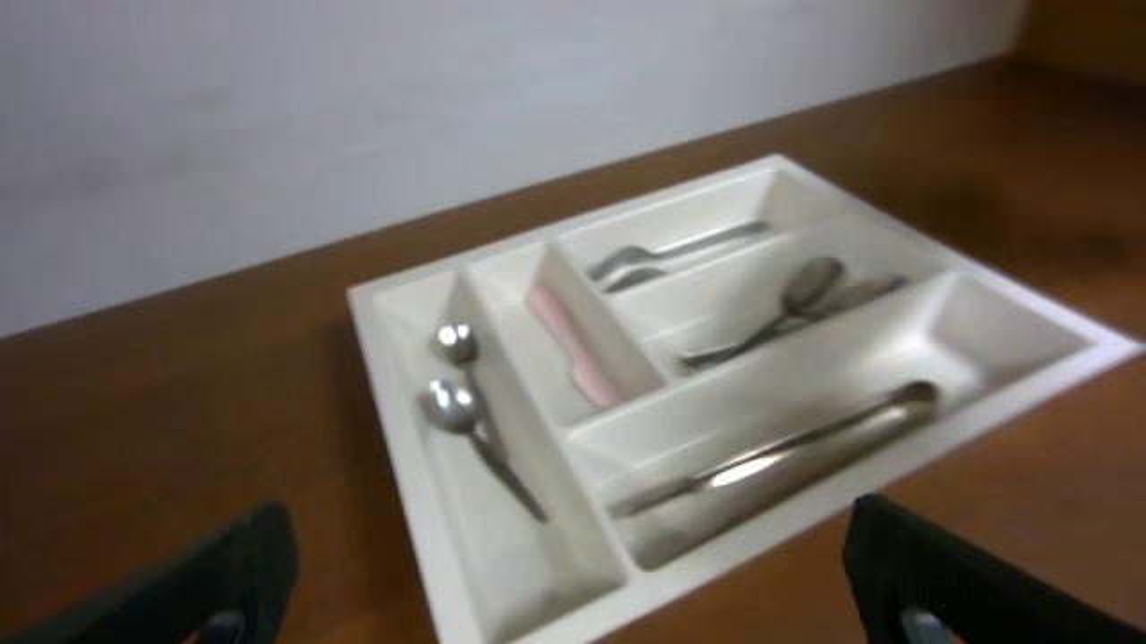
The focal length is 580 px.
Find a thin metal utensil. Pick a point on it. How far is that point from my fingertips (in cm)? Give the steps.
Where the fingertips would meet: at (568, 528), depth ≈ 9.5 cm
Thin metal utensil: at (872, 426), depth ≈ 38.3 cm
Ahead = object depth − fingertip depth = 38.3 − 9.5 = 28.8 cm
Right of the fingertips ≈ 19.8 cm
Down from the fingertips ≈ 3.5 cm
Distance = √(ahead² + right² + down²) = √(28.8² + 19.8² + 3.5²) = 35.1 cm
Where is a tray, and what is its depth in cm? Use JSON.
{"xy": [530, 582], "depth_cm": 32.4}
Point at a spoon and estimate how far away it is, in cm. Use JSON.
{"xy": [448, 399], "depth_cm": 40.2}
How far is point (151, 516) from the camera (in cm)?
38.0
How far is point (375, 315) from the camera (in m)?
0.448
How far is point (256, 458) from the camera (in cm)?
41.1
